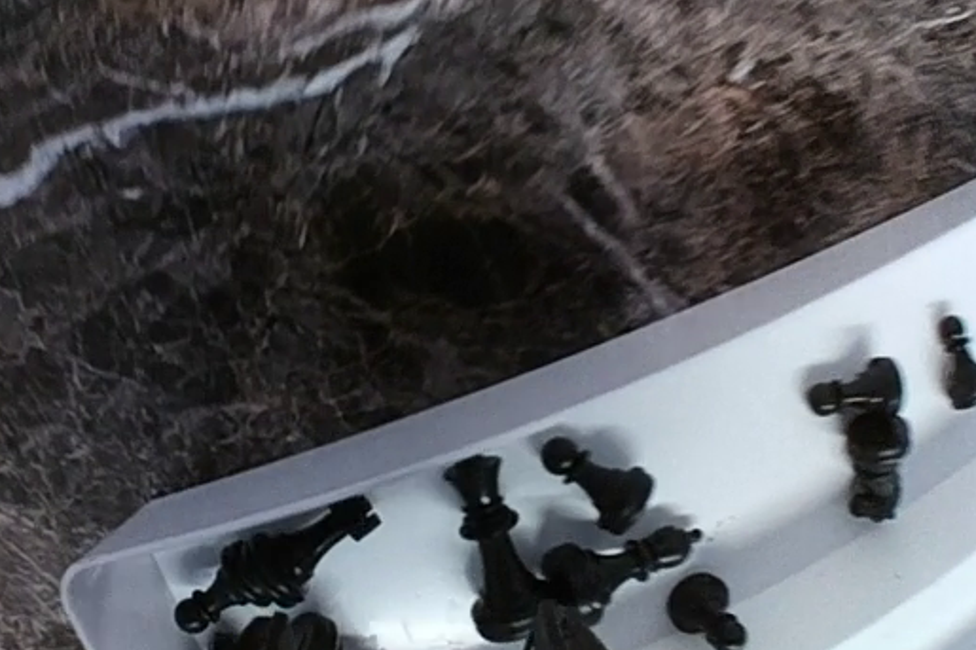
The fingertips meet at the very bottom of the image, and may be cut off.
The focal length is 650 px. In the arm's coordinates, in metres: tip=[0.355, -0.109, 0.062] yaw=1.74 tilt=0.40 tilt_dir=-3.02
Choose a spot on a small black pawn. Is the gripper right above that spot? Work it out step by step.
Small black pawn: pixel (700, 603)
Going straight down, the gripper lands at: (409, 543)
Error right in the image ~ 0.068 m
Error up in the image ~ -0.019 m
Image right, in the arm's axes = (cos(yaw), sin(yaw)) = (cos(1.74), sin(1.74)) = (-0.168, 0.986)
Image up, in the arm's axes = (-sin(yaw), cos(yaw)) = (-0.986, -0.168)
Move = error right * image right + error up * image up = 0.068 * (-0.168, 0.986) + (-0.019) * (-0.986, -0.168) = (0.007, 0.070) m
Goal = tip + move = (0.355, -0.109) + (0.007, 0.070) = (0.362, -0.039) m
Length of the move = sqrt(0.007**2 + 0.070**2) = 0.070 m
Lined up (within 0.02 m)? 0.070 >= 0.02, so no
